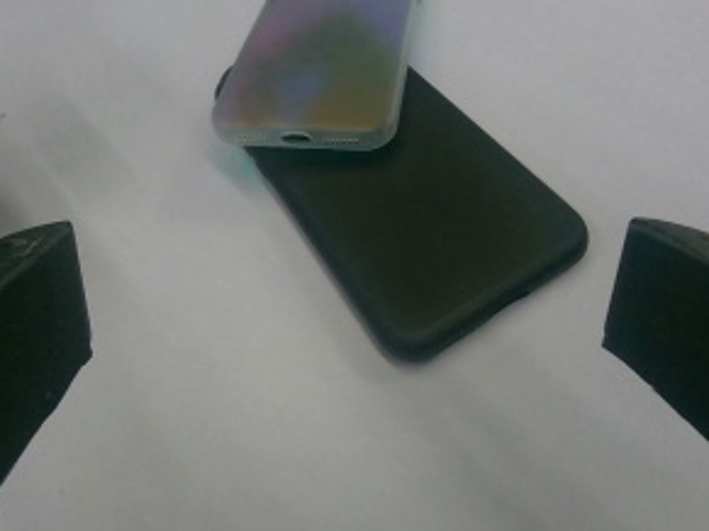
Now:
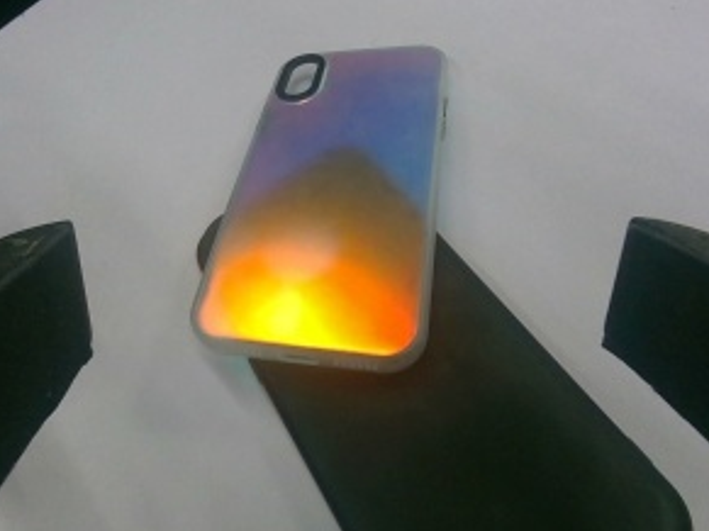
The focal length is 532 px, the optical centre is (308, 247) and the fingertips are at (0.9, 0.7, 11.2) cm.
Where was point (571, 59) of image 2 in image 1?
out of view
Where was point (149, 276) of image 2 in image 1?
[173, 120]
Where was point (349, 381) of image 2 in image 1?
[337, 163]
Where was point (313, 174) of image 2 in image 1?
[310, 24]
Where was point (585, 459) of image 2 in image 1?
[515, 198]
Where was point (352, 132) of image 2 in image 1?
out of view
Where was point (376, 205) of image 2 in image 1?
[360, 42]
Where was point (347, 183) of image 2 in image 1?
[338, 30]
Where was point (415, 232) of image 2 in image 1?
[391, 56]
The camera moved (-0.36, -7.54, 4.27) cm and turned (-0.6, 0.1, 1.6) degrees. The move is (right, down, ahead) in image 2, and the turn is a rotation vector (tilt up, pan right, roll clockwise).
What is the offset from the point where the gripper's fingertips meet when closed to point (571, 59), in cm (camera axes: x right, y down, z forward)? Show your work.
Match in image 1: out of view, so can't triangulate
Depth ≈ 21.5 cm
Right of the camera = (x − centre x) × depth / focal length = (571 − 308) × 21.5 / 532 = 10.6 cm
Down from the camera = (y − centre y) × depth / focal length = (59 − 247) × 21.5 / 532 = -7.6 cm
From the fingertips = (right, down, depth) − fingertips = (10.6, -7.6, 21.5) − (0.9, 0.7, 11.2) = (9.7, -8.3, 10.3) cm
Between the fingers? no
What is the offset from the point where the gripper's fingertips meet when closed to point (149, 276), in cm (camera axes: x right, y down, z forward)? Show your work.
Match in image 1: (173, 120)
Lens distortion: small
With the camera's turn undone = (173, 120) rotated by (0.6, -0.1, -1.6) degrees = (168, 118)
Parallax in y = 118 − 276 = -158 px
Pixels from centre = 118 − 247 = -129 px
Depth = (focal length × move down − pixels from centre × move ahead) / parallax = (532 × (-7.54) − (-129) × 4.27) / (-158) = (-4011.28 − (-550.83)) / (-158) = -3460.45 / (-158) = 21.9 cm
Right of the camera = (x − centre x) × depth / focal length = (149 − 308) × 21.9 / 532 = -6.5 cm
Down from the camera = (y − centre y) × depth / focal length = (276 − 247) × 21.9 / 532 = 1.2 cm
From the fingertips = (right, down, depth) − fingertips = (-6.5, 1.2, 21.9) − (0.9, 0.7, 11.2) = (-7.4, 0.5, 10.7) cm
Between the fingers? no
